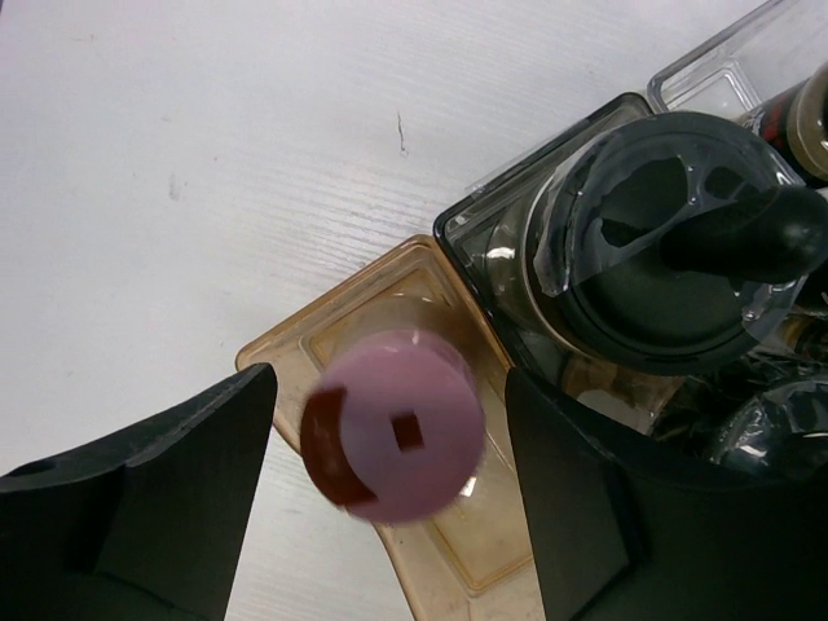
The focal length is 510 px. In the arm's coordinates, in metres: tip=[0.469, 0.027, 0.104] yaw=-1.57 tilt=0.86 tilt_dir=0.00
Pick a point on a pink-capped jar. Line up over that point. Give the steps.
Pink-capped jar: at (393, 424)
Where the gripper would land: (389, 376)
Error right in the picture ≈ 0.002 m
Error up in the picture ≈ -0.007 m
Picture right, in the arm's axes = (cos(yaw), sin(yaw)) = (cos(-1.57), sin(-1.57)) = (0.001, -1.000)
Picture up, in the arm's axes = (-sin(yaw), cos(yaw)) = (1.000, 0.001)
Move = error right * picture right + error up * picture up = 0.002 * (0.001, -1.000) + (-0.007) * (1.000, 0.001) = (-0.007, -0.002) m
Goal = tip + move = (0.469, 0.027) + (-0.007, -0.002) = (0.462, 0.025) m
Length of the move = sqrt((-0.007)^2 + (-0.002)^2) = 0.007 m
Already lined up (within 0.02 m)? 0.007 < 0.02, so yes
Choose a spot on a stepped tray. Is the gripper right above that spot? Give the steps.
Stepped tray: at (453, 544)
Where the gripper would land: (389, 376)
Error right in the picture ≈ 0.026 m
Error up in the picture ≈ -0.091 m
Picture right, in the arm's axes = (cos(yaw), sin(yaw)) = (cos(-1.57), sin(-1.57)) = (0.001, -1.000)
Picture up, in the arm's axes = (-sin(yaw), cos(yaw)) = (1.000, 0.001)
Move = error right * picture right + error up * picture up = 0.026 * (0.001, -1.000) + (-0.091) * (1.000, 0.001) = (-0.091, -0.026) m
Goal = tip + move = (0.469, 0.027) + (-0.091, -0.026) = (0.378, 0.001) m
Length of the move = sqrt((-0.091)^2 + (-0.026)^2) = 0.095 m
Lined up (within 0.02 m)? 0.095 >= 0.02, so no
